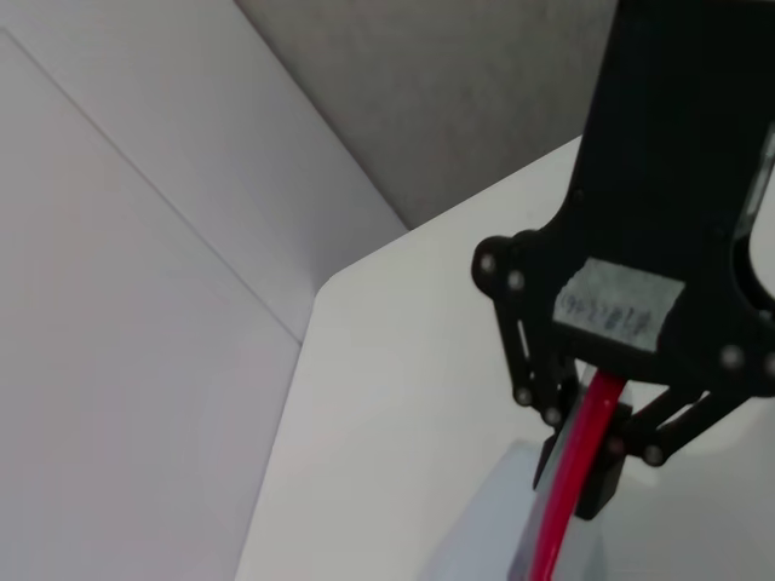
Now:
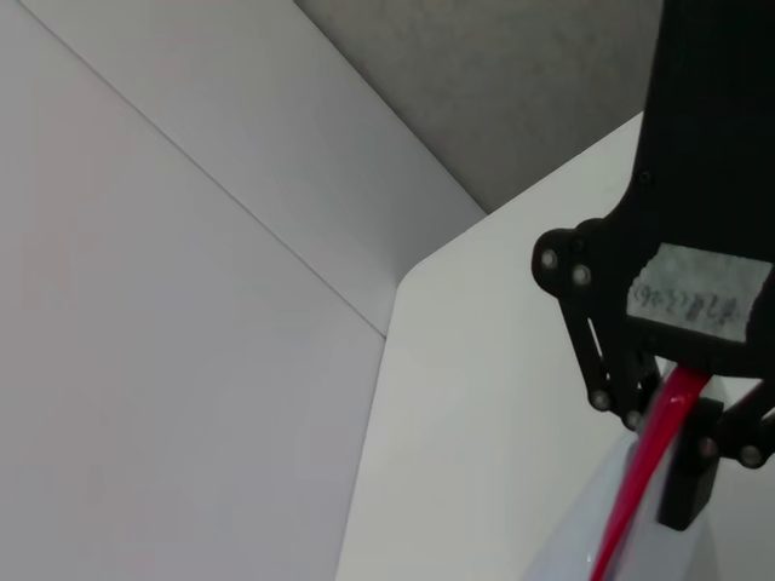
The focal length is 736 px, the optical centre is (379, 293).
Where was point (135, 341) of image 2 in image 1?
[38, 330]
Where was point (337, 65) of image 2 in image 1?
[269, 66]
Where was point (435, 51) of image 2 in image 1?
[369, 63]
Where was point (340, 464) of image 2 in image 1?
[247, 470]
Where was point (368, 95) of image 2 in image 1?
[299, 99]
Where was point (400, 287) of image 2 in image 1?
[319, 294]
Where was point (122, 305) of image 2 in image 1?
[27, 290]
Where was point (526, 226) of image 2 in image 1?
[450, 243]
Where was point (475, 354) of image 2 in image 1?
[393, 365]
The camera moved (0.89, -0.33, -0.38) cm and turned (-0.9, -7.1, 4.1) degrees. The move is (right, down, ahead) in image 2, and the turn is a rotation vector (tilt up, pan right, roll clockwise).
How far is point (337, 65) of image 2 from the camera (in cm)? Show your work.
In image 1: (269, 66)
Lens distortion: small
Without the rotation = (269, 66) rotated by (0.9, 7.1, -4.1) degrees = (344, 61)
Shift in x = 344 - 337 = 7 px, too small to triangulate
Depth by eye ≈ 73.5 cm
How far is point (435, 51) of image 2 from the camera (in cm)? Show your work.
In image 1: (369, 63)
Lens distortion: small
Without the rotation = (369, 63) rotated by (0.9, 7.1, -4.1) degrees = (444, 47)
Shift in x = 444 - 435 = 9 px, too small to triangulate
Depth by eye ≈ 75.2 cm
